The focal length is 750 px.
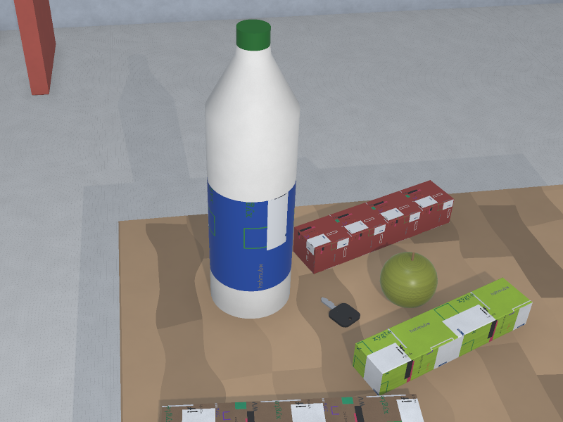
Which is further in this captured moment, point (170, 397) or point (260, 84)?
point (170, 397)

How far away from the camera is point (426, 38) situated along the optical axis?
3.034 metres

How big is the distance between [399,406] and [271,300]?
0.579 feet

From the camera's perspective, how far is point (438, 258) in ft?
2.898

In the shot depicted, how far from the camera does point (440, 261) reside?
87.9 cm

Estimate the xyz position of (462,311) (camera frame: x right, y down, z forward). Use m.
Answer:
(0.186, 0.103, 0.766)

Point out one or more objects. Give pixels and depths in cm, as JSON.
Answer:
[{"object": "key", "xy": [342, 313], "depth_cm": 80.1}]

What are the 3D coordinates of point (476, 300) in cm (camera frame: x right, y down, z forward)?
(20.3, 9.4, 77.9)

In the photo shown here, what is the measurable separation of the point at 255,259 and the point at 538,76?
7.692ft

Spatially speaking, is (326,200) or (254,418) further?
(326,200)

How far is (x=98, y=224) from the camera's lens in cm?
200.8

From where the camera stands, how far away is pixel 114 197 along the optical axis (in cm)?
210.4

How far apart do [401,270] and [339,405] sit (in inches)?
6.60

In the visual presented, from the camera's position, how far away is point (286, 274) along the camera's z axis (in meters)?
0.787

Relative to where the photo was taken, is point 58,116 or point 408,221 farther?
point 58,116

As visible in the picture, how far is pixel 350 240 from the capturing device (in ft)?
2.799

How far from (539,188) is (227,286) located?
47.7cm

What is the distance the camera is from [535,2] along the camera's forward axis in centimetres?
335.9
